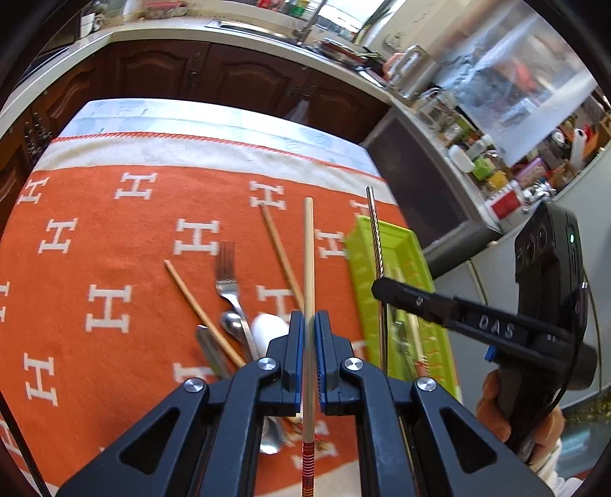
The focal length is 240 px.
The range from the camera to the spot at 426,102 is 73 centimetres.
The distance from the camera to the spot at 422,161 comes out to 70 centimetres.
The distance from the camera to the spot at 487,133 is 67 centimetres.
Relative to the camera, the spot at 358,138 sits at a depth of 96 centimetres.
In camera coordinates, the spot at 290,63 has a depth of 58 centimetres.
